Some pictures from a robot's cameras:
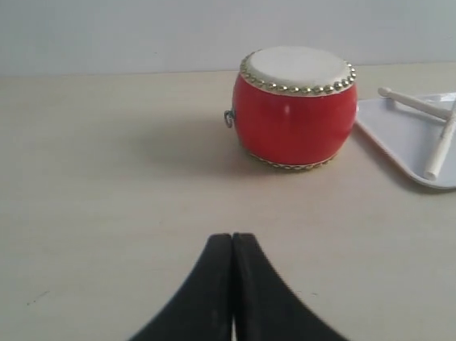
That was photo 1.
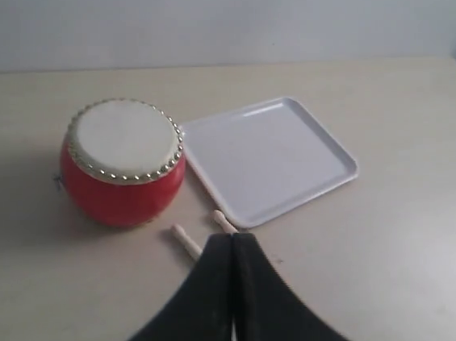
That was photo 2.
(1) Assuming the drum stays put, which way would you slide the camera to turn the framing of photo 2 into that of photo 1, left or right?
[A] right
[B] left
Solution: [B]
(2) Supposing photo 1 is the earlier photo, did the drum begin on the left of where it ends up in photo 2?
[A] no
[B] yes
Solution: [A]
